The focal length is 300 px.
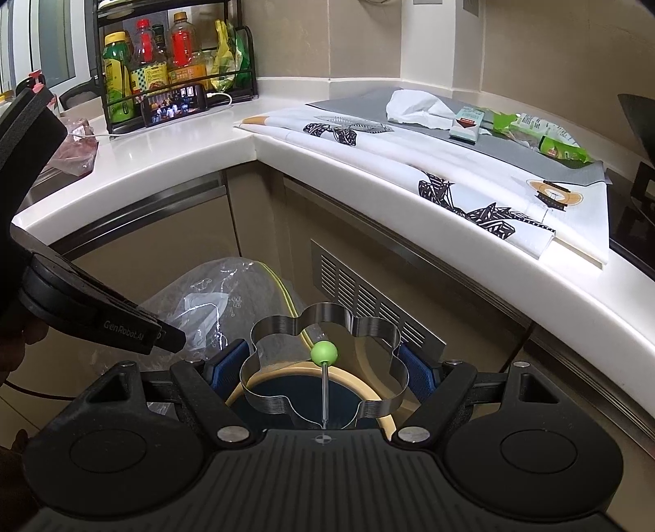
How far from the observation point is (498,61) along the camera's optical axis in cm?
51.6

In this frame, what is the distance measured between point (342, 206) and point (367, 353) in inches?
8.65

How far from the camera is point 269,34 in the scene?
0.582 metres

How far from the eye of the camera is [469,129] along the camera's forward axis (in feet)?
1.132

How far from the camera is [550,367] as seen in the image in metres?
0.178

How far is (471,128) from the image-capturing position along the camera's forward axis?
0.346 m

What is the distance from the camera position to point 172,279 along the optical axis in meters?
0.431

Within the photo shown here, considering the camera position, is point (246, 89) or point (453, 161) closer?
point (453, 161)

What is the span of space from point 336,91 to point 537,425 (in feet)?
2.092

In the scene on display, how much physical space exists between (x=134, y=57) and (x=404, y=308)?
0.790 m

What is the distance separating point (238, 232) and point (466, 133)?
36.8 cm

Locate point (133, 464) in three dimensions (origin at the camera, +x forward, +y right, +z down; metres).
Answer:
(0.041, -0.036, 0.036)

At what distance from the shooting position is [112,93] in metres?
0.488

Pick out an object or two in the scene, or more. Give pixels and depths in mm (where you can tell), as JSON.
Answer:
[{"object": "green ball handle", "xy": [324, 353], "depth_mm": 133}, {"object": "phone", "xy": [174, 107], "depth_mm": 588}, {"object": "crumpled tissue", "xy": [414, 107], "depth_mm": 452}, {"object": "bin", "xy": [369, 389], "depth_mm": 452}, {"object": "flower-shaped metal ring mold", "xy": [278, 405]}, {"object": "small box", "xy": [467, 123], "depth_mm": 349}]

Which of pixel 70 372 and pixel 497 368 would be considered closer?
pixel 497 368

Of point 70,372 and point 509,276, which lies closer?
point 509,276

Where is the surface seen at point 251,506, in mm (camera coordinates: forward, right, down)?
(38, -12, 37)

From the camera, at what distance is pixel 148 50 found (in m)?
0.484
